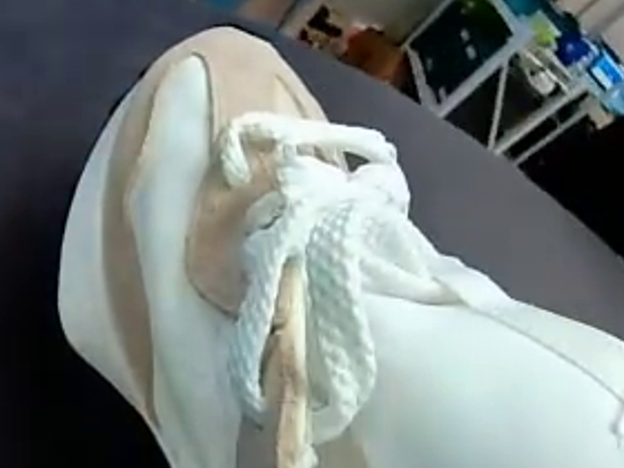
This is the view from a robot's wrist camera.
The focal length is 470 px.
[request] is the spot at (21, 444) closer than 0.07 m to the camera
[reply] no
[request] Which object lies further away from the lens, the spot at (351, 137) or the spot at (346, 121)?
[reply] spot at (346, 121)
[request] How much distance lies between the spot at (346, 121) and the spot at (3, 342), point to point in m? Leave out the unit.
[reply] 0.332
[request] whats closer to the camera the spot at (3, 342) or the spot at (451, 39)
[reply] spot at (3, 342)
[request] Estimate how far from the lens the spot at (12, 431) is. [m] Leave out the unit.
[reply] 0.162
